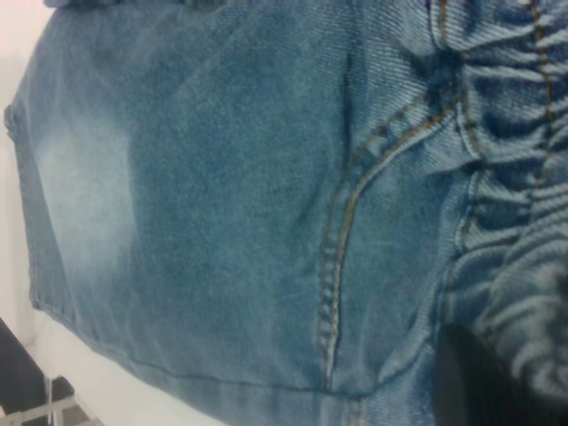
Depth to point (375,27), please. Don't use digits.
Sixteen centimetres.

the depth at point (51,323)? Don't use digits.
Forty-seven centimetres.

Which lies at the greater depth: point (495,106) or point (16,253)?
Point (16,253).

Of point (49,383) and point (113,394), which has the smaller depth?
Point (113,394).

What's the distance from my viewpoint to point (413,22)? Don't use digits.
Fifteen centimetres.

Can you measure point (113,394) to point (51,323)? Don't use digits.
Twelve centimetres.

